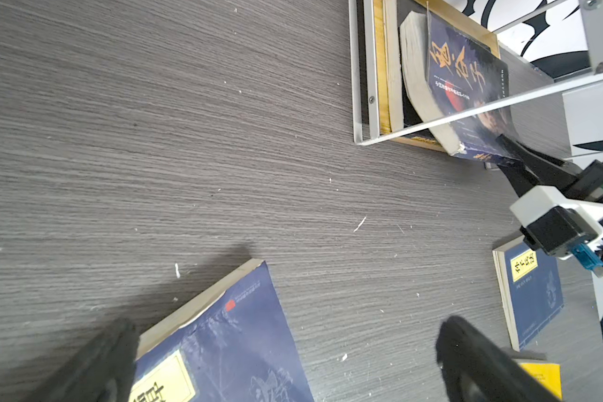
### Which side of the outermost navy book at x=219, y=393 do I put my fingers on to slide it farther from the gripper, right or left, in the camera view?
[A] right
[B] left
A

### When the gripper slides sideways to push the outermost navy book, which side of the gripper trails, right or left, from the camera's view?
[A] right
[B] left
A

